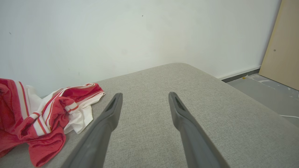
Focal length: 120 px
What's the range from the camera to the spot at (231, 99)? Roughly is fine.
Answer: It's 26 cm away.
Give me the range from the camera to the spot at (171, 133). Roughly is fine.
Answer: I'd say 21 cm.
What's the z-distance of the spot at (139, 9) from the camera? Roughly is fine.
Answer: Looks like 53 cm.
